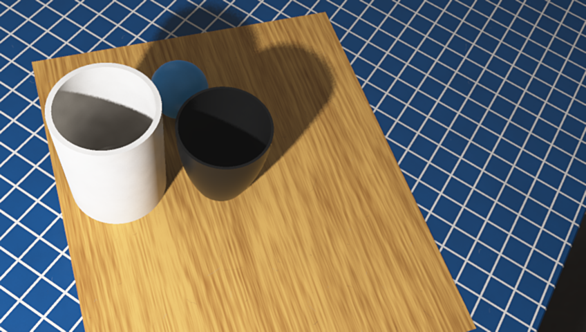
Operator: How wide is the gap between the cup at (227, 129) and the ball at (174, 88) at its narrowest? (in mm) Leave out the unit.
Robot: 28
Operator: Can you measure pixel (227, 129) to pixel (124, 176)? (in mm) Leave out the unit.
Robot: 126
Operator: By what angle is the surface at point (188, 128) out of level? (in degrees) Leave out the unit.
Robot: 82
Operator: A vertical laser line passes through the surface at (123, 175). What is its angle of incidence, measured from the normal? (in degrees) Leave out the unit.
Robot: 90
